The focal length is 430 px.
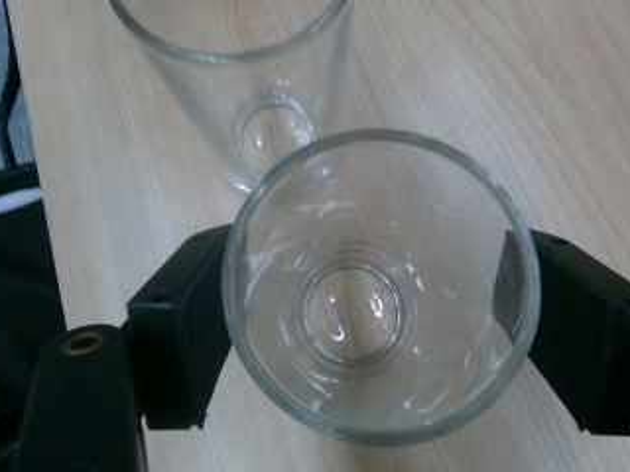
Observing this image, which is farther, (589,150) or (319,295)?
(589,150)

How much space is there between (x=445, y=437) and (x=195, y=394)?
0.448 ft

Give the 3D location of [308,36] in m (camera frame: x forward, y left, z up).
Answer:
(0.098, 0.002, 0.046)

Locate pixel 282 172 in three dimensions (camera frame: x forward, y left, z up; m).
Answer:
(0.077, 0.006, 0.011)

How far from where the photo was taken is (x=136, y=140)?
0.21 meters

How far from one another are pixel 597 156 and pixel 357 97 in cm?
12.3

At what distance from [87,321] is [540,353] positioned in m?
0.18

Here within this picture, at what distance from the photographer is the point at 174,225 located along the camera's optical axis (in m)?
0.20

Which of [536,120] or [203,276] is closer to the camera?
[203,276]

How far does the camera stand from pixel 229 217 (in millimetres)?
202

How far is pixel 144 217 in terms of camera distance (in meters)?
0.20

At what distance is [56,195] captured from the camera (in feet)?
0.68

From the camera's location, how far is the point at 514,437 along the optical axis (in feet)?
0.57

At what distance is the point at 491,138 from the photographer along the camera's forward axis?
20.9 centimetres

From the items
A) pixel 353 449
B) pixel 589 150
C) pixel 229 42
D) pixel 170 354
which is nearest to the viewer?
pixel 170 354

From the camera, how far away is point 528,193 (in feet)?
0.66

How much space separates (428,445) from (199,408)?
131 millimetres

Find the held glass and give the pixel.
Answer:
(382,286)
